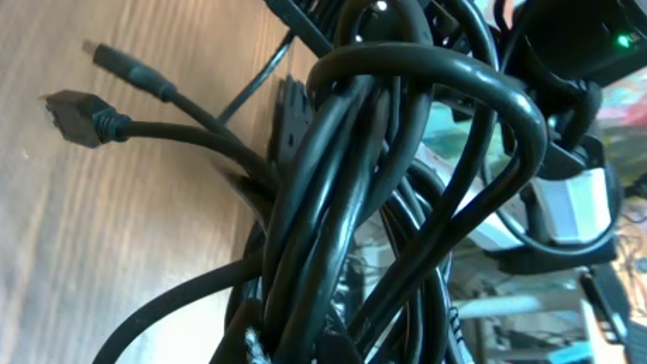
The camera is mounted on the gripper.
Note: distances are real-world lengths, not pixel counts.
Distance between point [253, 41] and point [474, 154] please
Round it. 20in
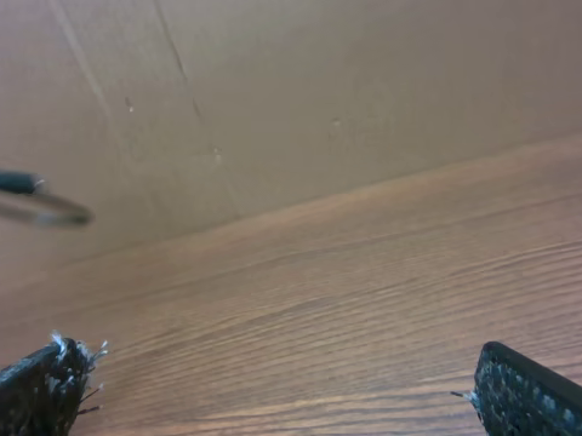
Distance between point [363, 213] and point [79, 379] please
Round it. 19in
